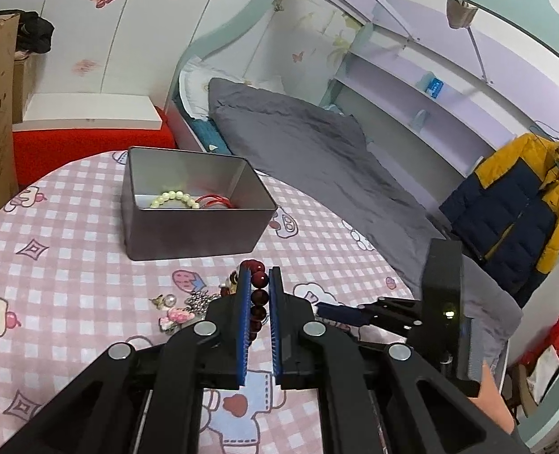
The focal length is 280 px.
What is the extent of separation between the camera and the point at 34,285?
0.16 meters

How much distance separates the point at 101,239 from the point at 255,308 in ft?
0.63

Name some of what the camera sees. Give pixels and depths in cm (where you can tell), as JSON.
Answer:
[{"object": "red cord", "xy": [215, 201]}, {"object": "pale bead bracelet", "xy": [175, 200]}, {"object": "grey tin box", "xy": [195, 226], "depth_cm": 23.5}]

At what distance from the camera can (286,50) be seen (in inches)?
56.18

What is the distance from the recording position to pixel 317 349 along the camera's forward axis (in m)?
0.07

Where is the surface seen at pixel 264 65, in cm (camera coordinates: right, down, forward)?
(-7.8, -95.2, 143.4)

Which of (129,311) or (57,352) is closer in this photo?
(57,352)

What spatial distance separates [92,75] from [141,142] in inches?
18.10

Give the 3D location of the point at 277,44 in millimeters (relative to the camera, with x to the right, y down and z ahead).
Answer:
(3, -1059, 1363)

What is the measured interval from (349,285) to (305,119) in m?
1.23

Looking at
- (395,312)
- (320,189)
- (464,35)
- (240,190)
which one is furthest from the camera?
(464,35)

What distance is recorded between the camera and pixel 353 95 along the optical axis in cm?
180.5

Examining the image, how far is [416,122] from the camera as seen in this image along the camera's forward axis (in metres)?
1.41

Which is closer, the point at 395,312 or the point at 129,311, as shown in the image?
the point at 129,311

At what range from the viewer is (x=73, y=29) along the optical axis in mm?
701

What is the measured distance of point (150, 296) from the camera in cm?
21.5

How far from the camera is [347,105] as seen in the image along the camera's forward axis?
6.103ft

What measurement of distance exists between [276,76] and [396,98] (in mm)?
785
